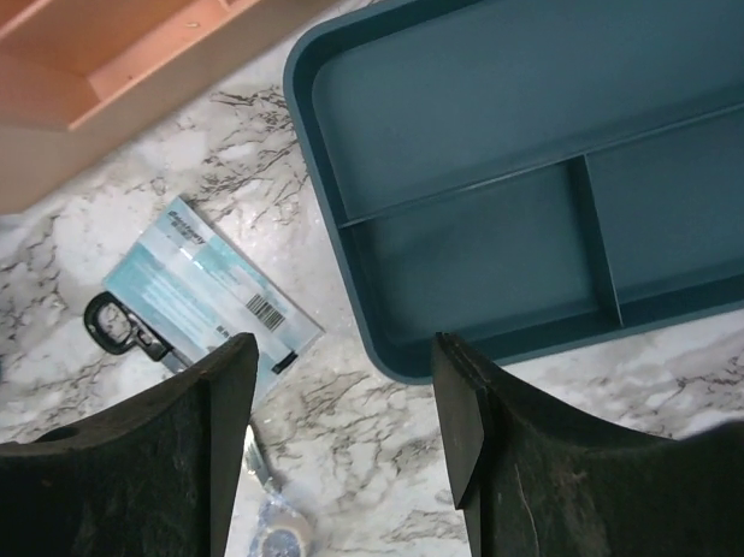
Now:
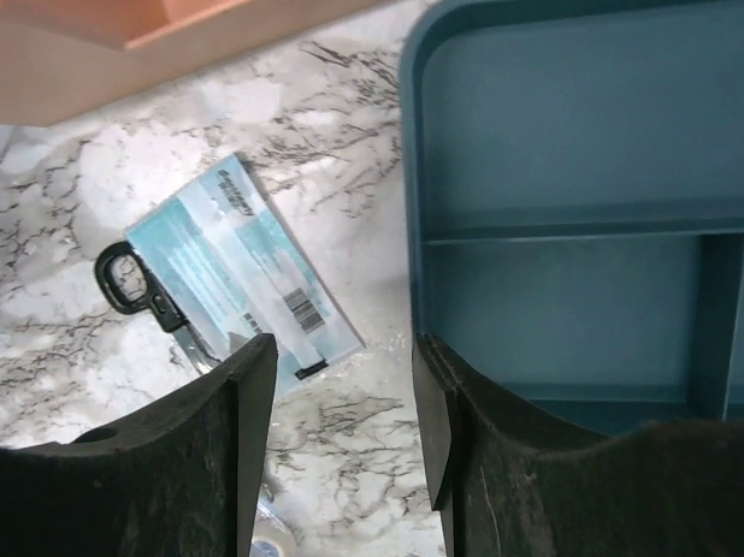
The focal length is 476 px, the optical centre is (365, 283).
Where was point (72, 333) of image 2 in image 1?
[76, 385]
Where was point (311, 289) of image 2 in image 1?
[266, 292]
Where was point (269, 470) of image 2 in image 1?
[270, 465]
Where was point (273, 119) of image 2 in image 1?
[204, 161]
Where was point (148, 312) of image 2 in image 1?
[137, 348]
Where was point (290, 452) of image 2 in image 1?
[286, 443]
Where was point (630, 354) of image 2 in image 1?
[541, 280]
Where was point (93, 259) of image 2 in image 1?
[81, 314]
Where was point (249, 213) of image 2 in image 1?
[201, 241]
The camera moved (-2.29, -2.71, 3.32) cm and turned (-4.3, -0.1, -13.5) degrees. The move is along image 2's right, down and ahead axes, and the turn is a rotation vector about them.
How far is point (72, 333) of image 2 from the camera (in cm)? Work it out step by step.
In image 1: (76, 385)
Lens distortion: small
Without the rotation = (76, 385) rotated by (4.3, 0.1, 13.5) degrees = (68, 279)
Shift in y = 279 - 333 = -54 px
Pixels from centre = 279 - 283 = -4 px
Depth = (focal length * move down - pixels from centre * move ahead) / shift = (476 * (-2.71) - (-4) * 3.32) / (-54) = (-1289.96 - (-13.28)) / (-54) = -1276.68 / (-54) = 23.6 cm
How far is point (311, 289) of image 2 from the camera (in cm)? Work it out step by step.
In image 1: (266, 292)
Lens distortion: small
Without the rotation = (266, 292) rotated by (4.3, 0.1, 13.5) degrees = (271, 233)
Shift in y = 233 - 289 = -56 px
Pixels from centre = 233 - 283 = -50 px
Depth = (focal length * move down - pixels from centre * move ahead) / shift = (476 * (-2.71) - (-50) * 3.32) / (-56) = (-1289.96 - (-166)) / (-56) = -1123.96 / (-56) = 20.1 cm
